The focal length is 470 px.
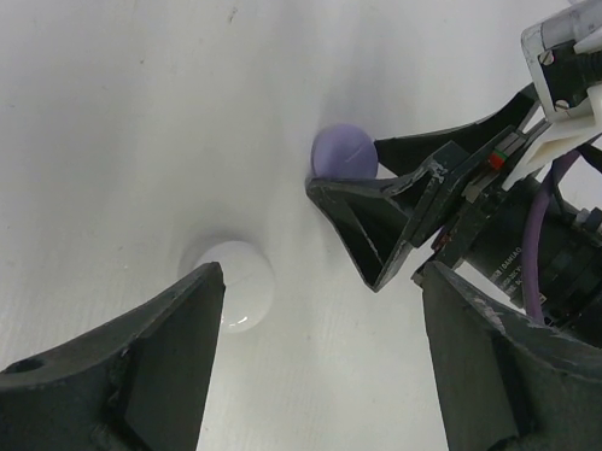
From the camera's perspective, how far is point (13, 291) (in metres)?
0.208

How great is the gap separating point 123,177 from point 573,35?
20.5 centimetres

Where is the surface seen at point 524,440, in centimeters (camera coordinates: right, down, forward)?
(3.6, 3.5, 7.4)

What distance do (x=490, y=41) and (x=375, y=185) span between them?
0.923 feet

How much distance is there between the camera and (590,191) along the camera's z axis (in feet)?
1.957

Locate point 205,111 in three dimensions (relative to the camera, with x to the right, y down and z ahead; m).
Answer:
(-0.052, -0.063, 0.260)

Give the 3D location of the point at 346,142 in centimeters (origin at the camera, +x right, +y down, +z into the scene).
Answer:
(3.0, -5.4, 30.4)

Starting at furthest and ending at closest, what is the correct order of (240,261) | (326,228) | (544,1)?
(544,1) → (326,228) → (240,261)

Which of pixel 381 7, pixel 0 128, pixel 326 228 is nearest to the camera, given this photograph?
pixel 0 128

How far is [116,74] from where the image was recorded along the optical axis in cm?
23.1

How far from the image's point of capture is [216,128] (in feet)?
0.868

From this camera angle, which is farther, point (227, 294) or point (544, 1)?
point (544, 1)

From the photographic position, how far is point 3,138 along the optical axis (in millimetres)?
203

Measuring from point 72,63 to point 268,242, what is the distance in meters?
0.139

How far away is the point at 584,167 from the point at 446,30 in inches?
12.60

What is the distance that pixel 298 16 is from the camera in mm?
297

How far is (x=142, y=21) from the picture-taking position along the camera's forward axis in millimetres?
238

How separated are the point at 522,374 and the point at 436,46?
14.38 inches

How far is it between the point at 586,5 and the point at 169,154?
7.83 inches

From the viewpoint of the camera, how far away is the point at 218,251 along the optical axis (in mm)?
253

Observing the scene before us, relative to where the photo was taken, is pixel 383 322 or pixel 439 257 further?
pixel 383 322

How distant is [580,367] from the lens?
71mm

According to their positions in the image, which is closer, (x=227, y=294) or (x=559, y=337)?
(x=559, y=337)
